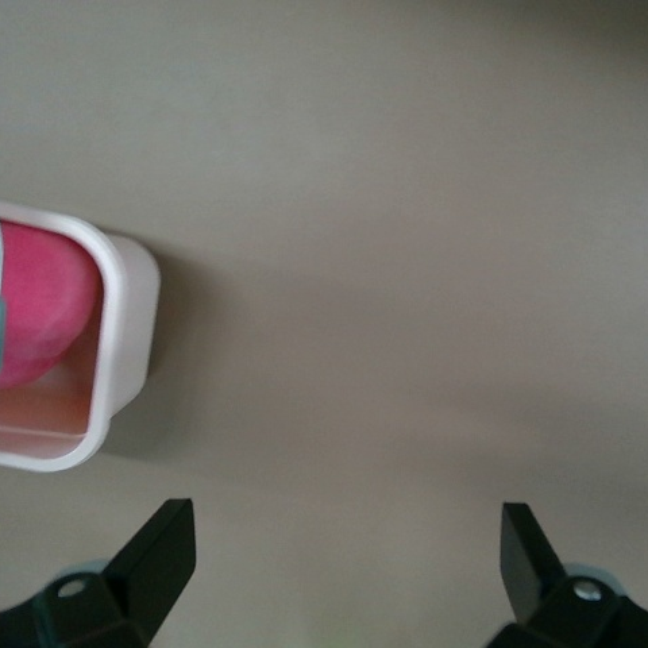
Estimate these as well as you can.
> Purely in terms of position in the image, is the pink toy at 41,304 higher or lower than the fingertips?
higher
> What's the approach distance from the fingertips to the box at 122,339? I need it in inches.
approx. 12.8 in
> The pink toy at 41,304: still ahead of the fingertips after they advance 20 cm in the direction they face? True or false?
true
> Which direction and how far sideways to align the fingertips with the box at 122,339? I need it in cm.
left by 23.4 cm
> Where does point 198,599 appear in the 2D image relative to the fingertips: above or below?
below
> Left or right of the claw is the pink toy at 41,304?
left
